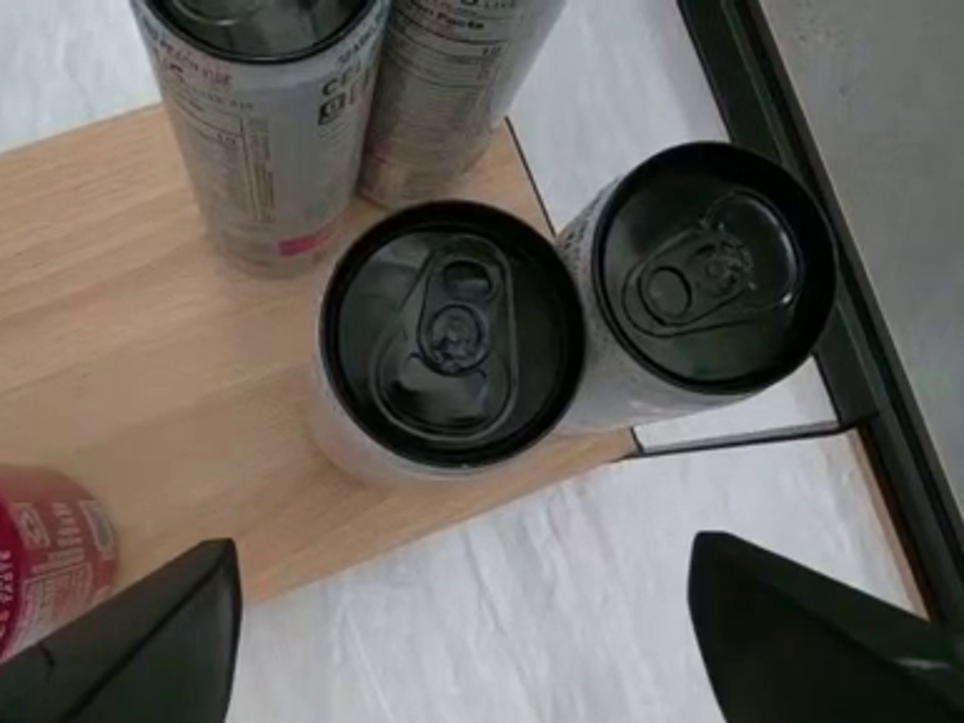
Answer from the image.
I need the width of the black-topped can seen at column 451, row 348.
1: 53 millimeters
2: 108 millimeters
3: 221 millimeters
-> 1
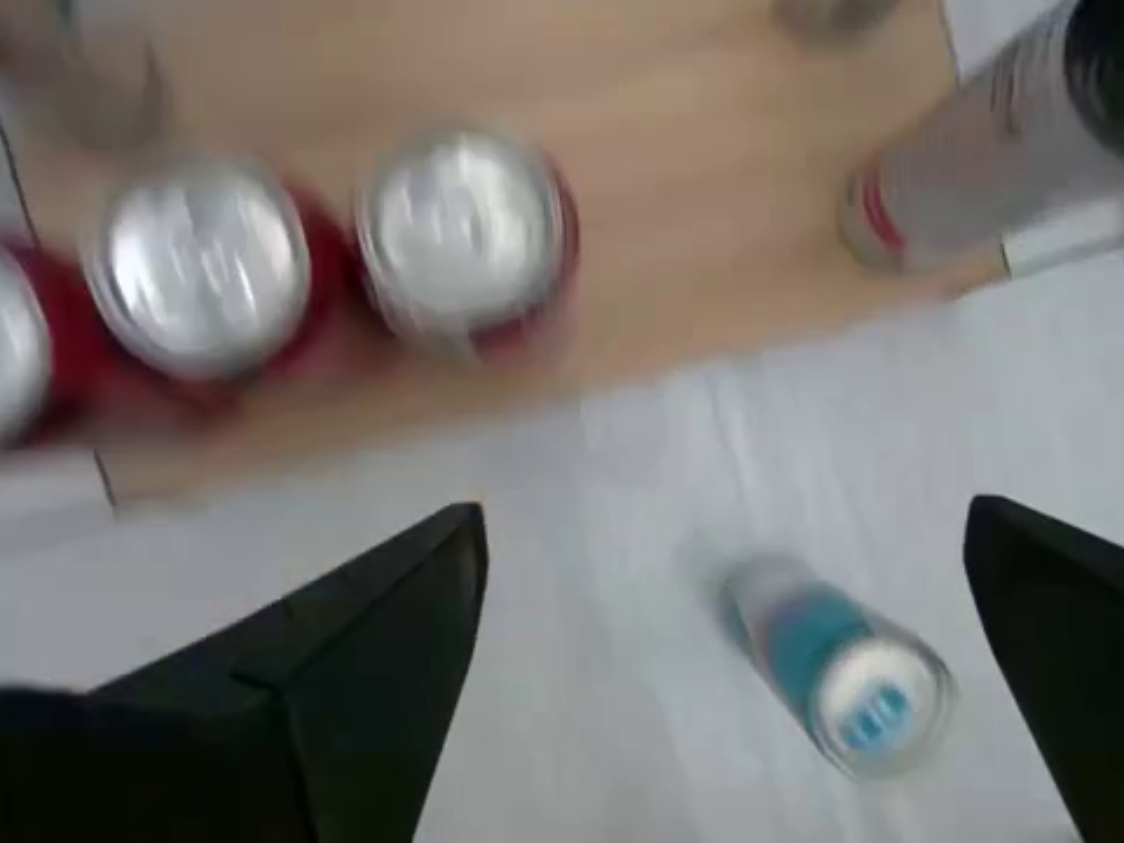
I need the width of the silver can seen at column 464, row 221.
1: 225 millimeters
2: 113 millimeters
3: 29 millimeters
4: 57 millimeters
-> 4
